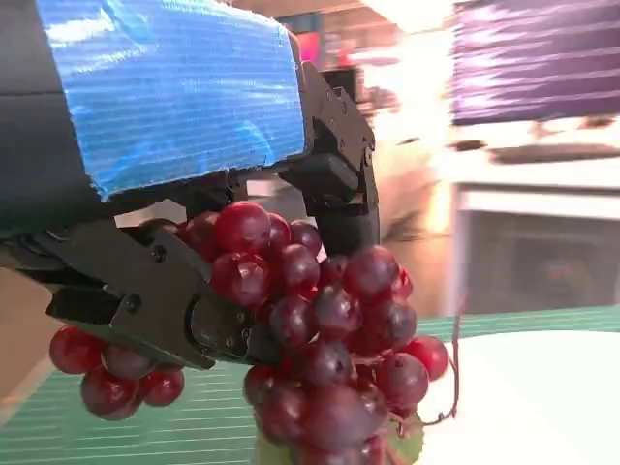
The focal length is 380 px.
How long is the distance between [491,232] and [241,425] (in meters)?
1.26

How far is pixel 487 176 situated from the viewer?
47.91 inches

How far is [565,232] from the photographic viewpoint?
1274 millimetres

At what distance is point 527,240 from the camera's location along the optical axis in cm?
131.0

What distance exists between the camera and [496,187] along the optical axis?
48.07 inches

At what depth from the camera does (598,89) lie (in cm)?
118.1

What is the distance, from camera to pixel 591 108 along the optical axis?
1.21 meters

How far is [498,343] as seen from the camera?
0.29 meters

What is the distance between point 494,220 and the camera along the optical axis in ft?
4.29

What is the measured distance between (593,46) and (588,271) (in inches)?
28.49

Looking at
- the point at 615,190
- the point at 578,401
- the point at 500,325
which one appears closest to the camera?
the point at 578,401

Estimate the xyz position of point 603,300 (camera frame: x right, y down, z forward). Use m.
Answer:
(1.038, 0.232, 1.326)

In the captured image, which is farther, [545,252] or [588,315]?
[545,252]

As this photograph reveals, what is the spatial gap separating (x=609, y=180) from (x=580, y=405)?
1.05 meters

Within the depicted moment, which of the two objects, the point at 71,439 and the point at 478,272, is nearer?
the point at 71,439

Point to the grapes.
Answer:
[320,339]

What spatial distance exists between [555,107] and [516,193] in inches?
13.41

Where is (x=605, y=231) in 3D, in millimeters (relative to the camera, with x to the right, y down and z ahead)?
(981, -13, 1241)
